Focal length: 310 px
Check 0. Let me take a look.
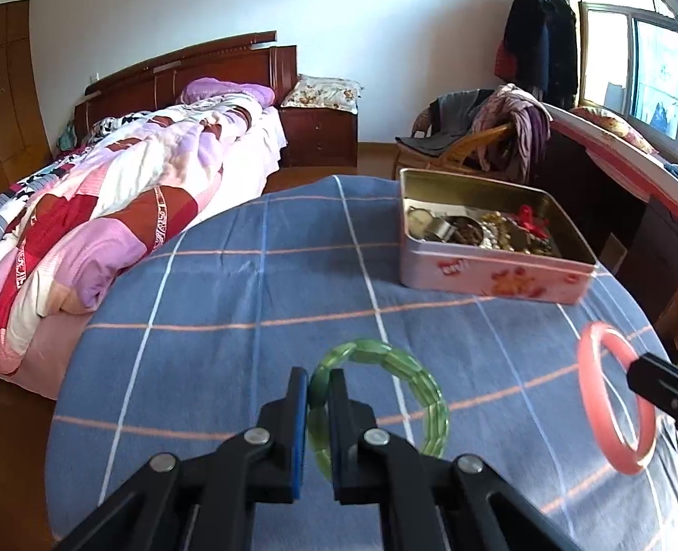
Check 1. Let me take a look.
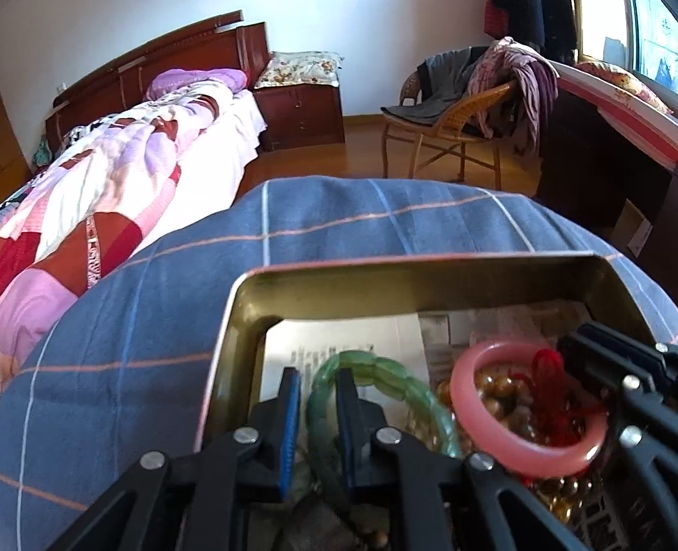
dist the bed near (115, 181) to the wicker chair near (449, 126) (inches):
37.6
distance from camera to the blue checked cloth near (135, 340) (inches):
6.1
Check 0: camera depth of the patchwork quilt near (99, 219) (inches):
17.4
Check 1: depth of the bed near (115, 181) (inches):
20.2
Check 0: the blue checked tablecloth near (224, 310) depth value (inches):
9.0
